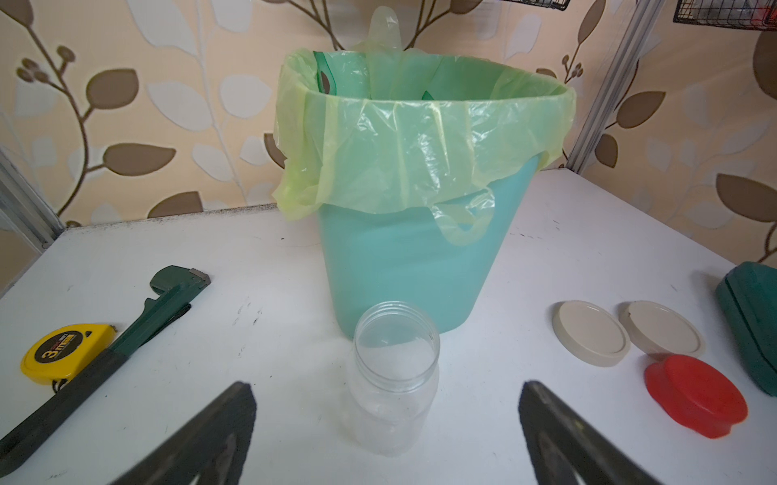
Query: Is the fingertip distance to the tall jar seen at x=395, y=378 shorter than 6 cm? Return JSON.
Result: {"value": false}
